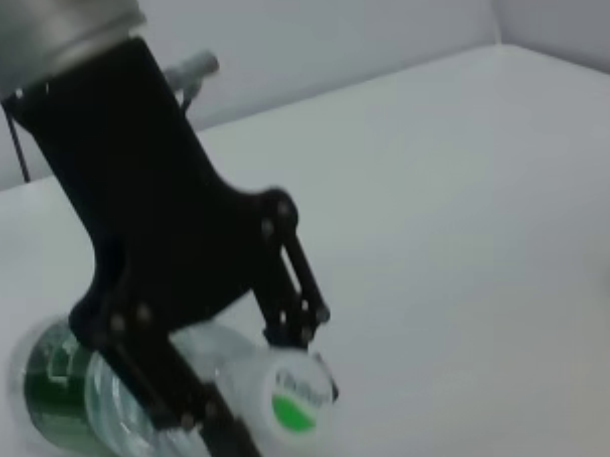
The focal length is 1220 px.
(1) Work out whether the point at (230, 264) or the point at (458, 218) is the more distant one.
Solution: The point at (458, 218).
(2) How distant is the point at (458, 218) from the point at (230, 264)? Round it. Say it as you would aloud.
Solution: Thirty-two centimetres.
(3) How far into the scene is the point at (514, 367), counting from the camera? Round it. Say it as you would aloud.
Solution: Fifty-four centimetres.
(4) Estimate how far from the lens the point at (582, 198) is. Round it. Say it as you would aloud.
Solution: Seventy centimetres.
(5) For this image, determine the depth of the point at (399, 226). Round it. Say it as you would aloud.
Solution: Seventy-one centimetres.
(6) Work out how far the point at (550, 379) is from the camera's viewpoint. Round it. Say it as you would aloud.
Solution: Fifty-three centimetres.
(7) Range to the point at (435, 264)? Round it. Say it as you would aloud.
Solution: Sixty-five centimetres.
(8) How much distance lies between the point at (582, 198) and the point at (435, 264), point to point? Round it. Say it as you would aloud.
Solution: Ten centimetres.
